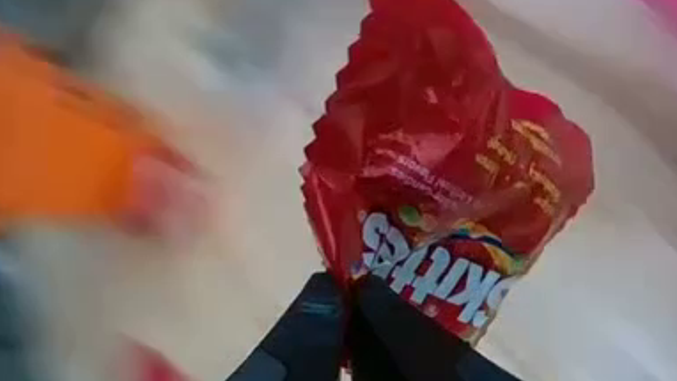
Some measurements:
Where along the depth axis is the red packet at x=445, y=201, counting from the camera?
113 mm
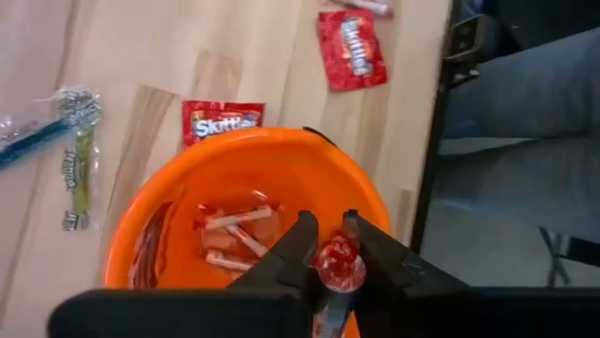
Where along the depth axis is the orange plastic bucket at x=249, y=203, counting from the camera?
286 mm
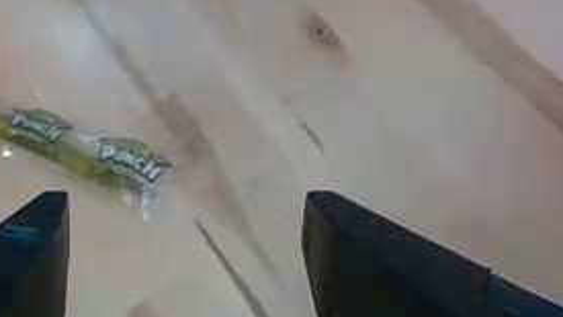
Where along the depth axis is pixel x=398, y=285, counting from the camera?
83 mm
